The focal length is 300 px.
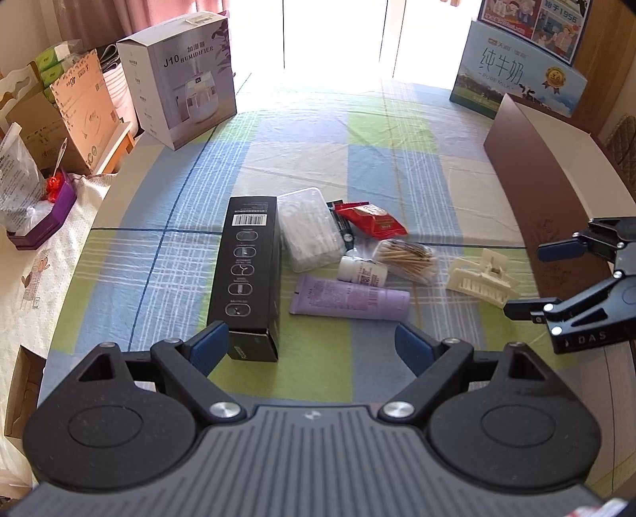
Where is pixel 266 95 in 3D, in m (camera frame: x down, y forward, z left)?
(-0.298, 0.498, 0.086)

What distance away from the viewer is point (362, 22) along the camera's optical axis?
1194mm

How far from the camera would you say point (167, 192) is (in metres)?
0.356

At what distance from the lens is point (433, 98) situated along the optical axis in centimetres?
53.2

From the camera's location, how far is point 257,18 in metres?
1.154

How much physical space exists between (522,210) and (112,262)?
1.767ft

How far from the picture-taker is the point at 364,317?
0.869 feet

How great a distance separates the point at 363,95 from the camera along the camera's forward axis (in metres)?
0.511

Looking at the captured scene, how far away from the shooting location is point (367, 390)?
235 mm

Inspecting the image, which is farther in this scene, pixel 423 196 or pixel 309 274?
pixel 423 196

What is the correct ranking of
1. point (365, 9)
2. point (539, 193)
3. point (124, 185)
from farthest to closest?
point (365, 9) → point (124, 185) → point (539, 193)

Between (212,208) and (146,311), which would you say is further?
(212,208)

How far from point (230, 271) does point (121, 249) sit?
19.9cm

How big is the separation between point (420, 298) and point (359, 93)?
425 mm

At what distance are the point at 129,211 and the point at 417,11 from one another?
5.279ft

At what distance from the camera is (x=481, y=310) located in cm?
27.9

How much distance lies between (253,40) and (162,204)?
1.379 meters

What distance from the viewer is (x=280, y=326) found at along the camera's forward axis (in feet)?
0.878

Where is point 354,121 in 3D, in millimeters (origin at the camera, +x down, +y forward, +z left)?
(-218, 454, -70)

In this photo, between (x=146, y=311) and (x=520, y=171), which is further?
(x=520, y=171)

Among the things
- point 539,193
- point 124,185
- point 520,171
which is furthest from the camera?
point 124,185

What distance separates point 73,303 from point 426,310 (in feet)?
1.309

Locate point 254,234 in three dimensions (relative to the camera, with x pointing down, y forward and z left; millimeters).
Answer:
(-15, 231, 46)
